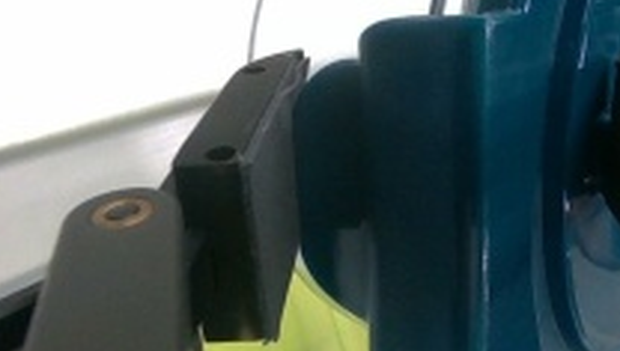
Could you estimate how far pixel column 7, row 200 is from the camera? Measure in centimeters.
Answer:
The depth is 33.8 centimeters.
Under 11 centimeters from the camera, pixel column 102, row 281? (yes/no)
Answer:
Yes.
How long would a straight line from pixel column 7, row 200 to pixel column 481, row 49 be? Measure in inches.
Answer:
My estimate is 12.1 inches.
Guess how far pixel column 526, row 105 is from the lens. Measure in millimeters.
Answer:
89 millimeters, roughly.
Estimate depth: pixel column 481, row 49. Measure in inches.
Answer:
It's roughly 3.1 inches from the lens.
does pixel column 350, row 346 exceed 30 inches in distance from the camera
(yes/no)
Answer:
No.
